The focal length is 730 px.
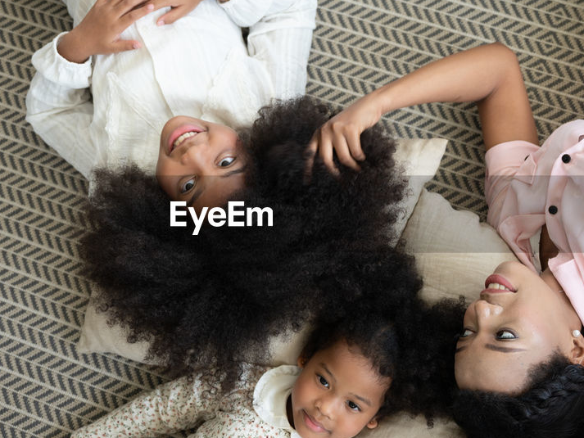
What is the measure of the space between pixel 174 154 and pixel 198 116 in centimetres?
18

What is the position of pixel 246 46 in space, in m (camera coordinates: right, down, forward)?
(-0.09, -0.34, 1.42)

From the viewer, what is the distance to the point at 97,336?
50.0 inches

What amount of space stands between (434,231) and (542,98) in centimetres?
38

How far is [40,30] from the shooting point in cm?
146

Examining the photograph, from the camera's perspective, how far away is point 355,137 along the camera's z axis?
1125mm

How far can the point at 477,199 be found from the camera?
1.37m

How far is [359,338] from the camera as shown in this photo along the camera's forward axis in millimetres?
1102

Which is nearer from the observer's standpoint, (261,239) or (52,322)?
(261,239)

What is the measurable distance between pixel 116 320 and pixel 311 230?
35 cm

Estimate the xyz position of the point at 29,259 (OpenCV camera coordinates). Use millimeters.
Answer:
(-497, 76, 1382)

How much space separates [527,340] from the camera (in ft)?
3.30

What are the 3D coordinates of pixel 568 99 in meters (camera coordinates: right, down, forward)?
(0.53, -0.23, 1.39)

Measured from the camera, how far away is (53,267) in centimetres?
138

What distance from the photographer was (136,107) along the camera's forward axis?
1248 mm

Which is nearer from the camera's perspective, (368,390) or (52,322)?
(368,390)

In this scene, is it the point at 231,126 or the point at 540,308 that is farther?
the point at 231,126

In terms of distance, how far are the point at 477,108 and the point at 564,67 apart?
0.61ft

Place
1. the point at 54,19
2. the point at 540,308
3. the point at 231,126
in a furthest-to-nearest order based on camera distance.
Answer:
the point at 54,19, the point at 231,126, the point at 540,308

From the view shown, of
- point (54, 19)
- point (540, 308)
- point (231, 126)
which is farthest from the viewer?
point (54, 19)

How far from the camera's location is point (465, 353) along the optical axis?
1041 mm

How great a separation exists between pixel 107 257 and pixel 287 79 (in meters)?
0.45

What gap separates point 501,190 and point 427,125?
0.73 feet
